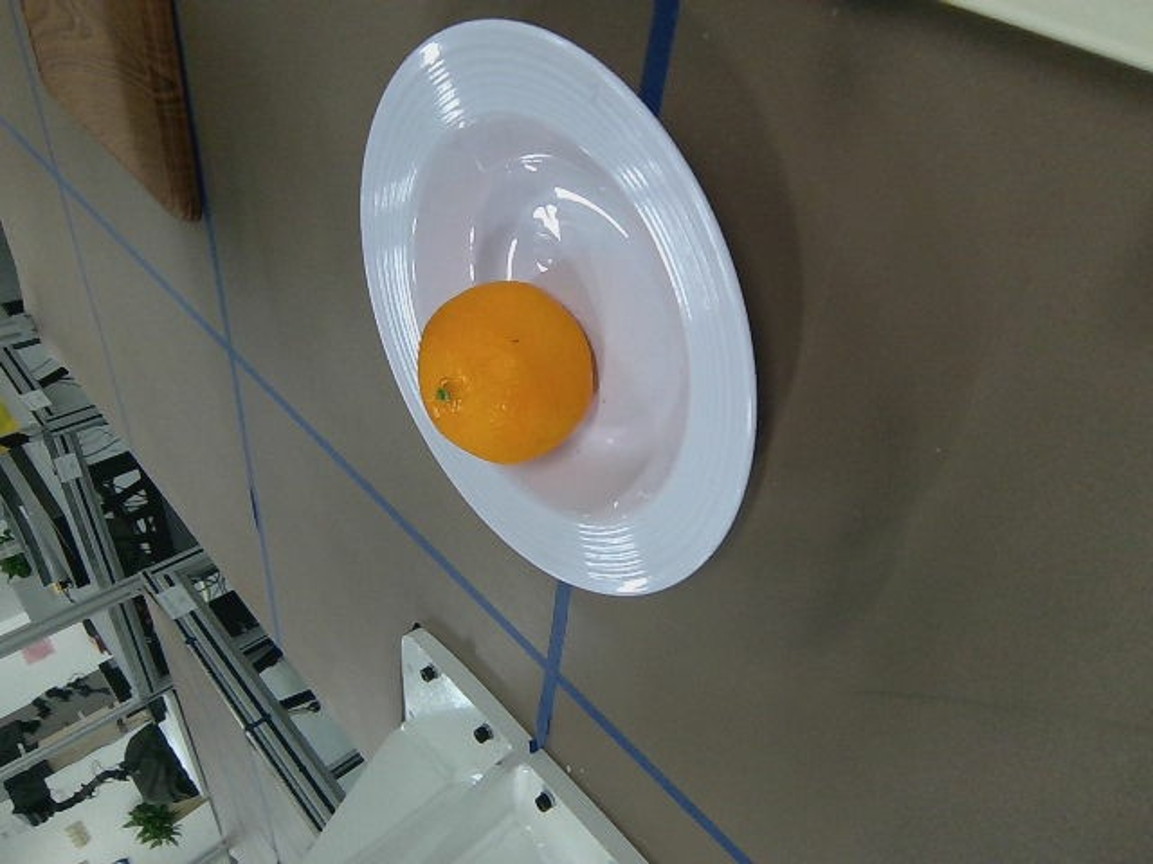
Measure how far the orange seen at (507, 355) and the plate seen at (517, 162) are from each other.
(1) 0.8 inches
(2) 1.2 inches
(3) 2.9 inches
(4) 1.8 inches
(3) 2.9 inches
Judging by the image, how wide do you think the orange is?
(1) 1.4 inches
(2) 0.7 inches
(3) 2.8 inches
(3) 2.8 inches
